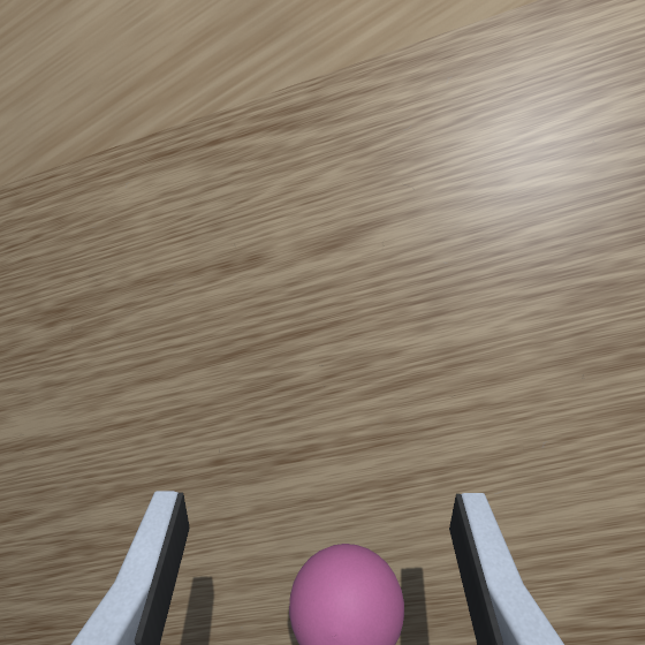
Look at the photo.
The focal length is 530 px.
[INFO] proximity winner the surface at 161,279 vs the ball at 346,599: ball at 346,599
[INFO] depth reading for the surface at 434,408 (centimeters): 22
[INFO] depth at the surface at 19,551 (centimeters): 26
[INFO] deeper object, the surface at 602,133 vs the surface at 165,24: surface at 165,24
